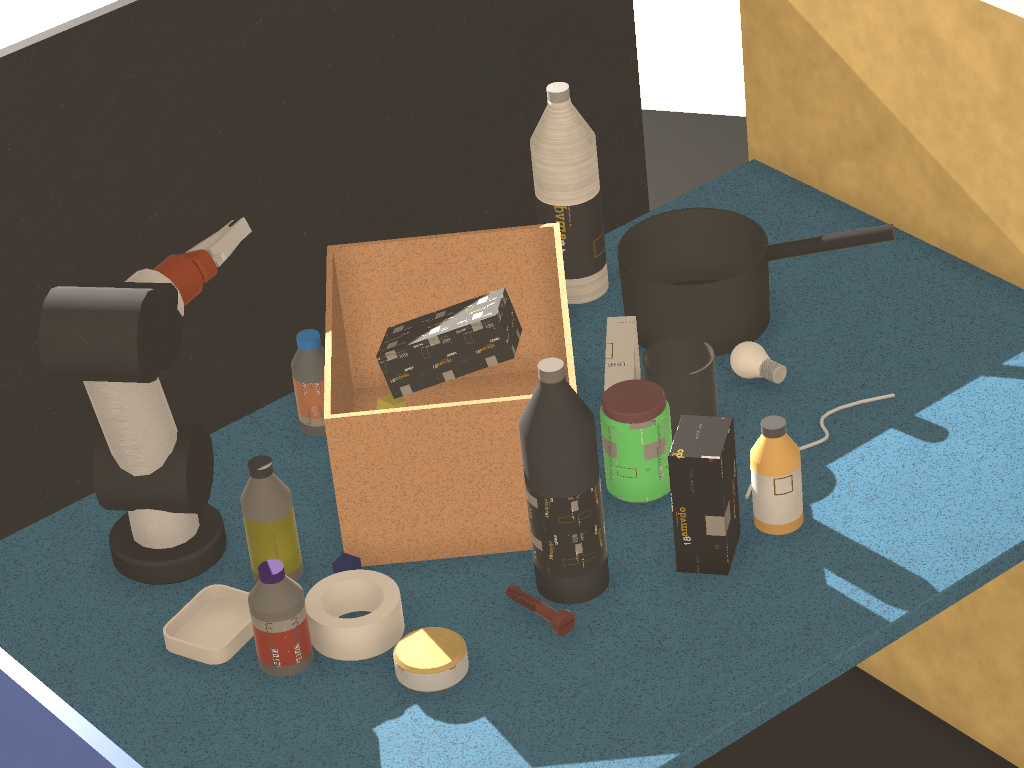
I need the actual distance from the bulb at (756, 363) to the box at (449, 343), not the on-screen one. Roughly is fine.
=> approximately 0.4 m
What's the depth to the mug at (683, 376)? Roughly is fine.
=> approximately 3.9 m
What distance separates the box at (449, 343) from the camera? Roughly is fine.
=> approximately 3.9 m
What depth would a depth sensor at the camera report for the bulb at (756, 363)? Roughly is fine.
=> approximately 4.0 m
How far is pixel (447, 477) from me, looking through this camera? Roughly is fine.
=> approximately 3.7 m
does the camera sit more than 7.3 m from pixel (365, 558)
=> no
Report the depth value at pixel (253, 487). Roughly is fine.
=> approximately 3.7 m
